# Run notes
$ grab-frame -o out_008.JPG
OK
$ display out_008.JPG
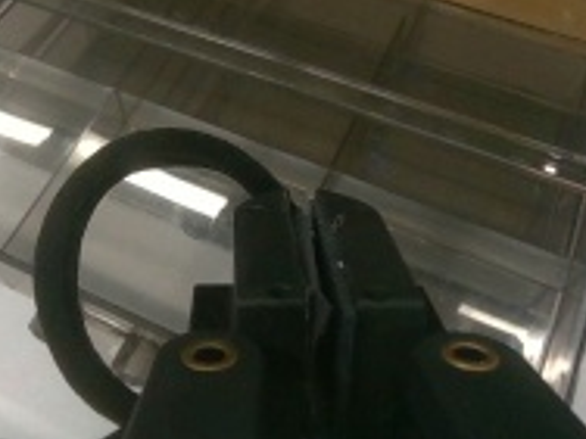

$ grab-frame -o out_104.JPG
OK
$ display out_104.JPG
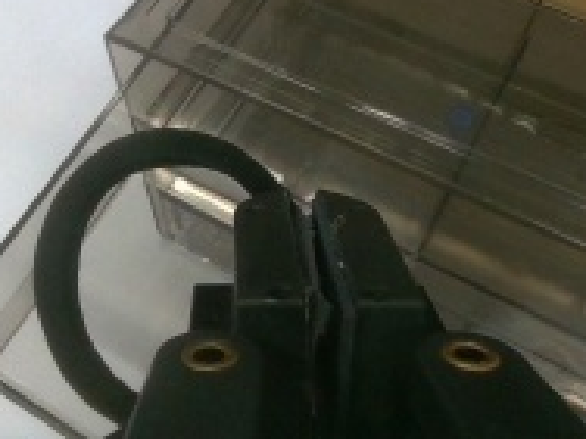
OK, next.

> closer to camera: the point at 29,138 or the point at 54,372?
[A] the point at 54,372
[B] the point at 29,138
[A] the point at 54,372
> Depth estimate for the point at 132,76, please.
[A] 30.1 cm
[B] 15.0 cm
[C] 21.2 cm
[B] 15.0 cm
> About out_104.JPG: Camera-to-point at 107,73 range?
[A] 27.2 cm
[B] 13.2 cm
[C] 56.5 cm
[A] 27.2 cm
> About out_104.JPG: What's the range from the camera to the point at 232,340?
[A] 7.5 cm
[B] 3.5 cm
[A] 7.5 cm
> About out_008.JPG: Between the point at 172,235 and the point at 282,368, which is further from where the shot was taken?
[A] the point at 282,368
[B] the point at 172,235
[B] the point at 172,235
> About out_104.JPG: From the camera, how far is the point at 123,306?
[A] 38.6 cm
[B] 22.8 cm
[B] 22.8 cm
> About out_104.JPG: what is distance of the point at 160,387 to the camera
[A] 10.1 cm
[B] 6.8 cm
[B] 6.8 cm
